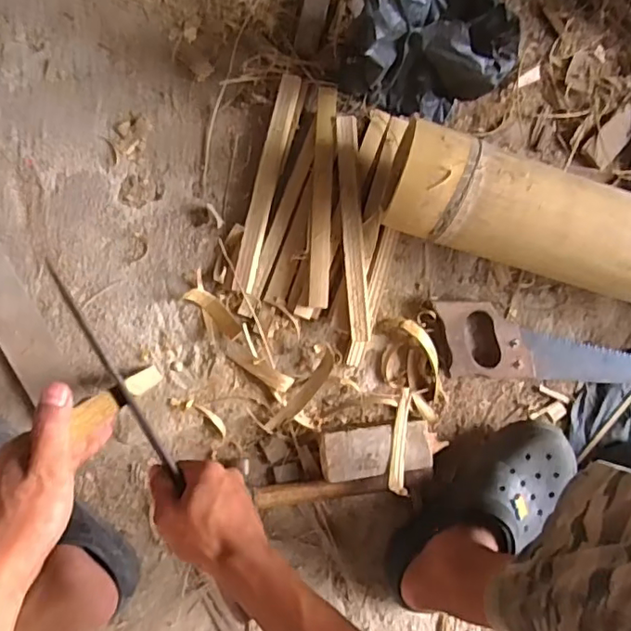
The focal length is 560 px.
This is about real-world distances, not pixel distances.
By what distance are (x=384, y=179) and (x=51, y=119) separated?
0.410 metres

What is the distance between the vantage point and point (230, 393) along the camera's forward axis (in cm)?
66.7

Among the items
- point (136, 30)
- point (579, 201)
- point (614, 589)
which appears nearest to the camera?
point (614, 589)

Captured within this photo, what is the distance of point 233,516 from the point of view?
1.477ft

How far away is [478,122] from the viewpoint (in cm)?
72.8

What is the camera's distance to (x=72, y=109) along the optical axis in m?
0.681

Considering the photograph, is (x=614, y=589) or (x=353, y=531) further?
(x=353, y=531)

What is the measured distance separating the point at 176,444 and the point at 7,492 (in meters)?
0.317

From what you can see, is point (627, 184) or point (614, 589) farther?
point (627, 184)

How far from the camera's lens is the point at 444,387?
0.716m

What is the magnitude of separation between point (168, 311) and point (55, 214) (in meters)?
0.177

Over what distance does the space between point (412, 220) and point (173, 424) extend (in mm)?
360

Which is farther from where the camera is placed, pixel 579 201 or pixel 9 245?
pixel 9 245

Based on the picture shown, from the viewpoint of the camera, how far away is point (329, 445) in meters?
0.659

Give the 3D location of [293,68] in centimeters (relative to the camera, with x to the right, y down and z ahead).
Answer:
(-2.7, -30.5, 69.3)

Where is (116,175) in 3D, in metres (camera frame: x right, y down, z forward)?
(-0.241, -0.169, 0.680)

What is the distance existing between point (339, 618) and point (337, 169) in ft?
1.573

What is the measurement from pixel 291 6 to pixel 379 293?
384mm

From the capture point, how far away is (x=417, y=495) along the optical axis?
0.708 meters

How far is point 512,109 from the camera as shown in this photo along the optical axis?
730 millimetres

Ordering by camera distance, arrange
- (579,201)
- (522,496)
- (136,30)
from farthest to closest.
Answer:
1. (136,30)
2. (522,496)
3. (579,201)

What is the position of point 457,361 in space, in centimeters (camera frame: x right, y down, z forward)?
(17.3, 5.6, 68.4)

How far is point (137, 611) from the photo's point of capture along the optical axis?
0.656 metres
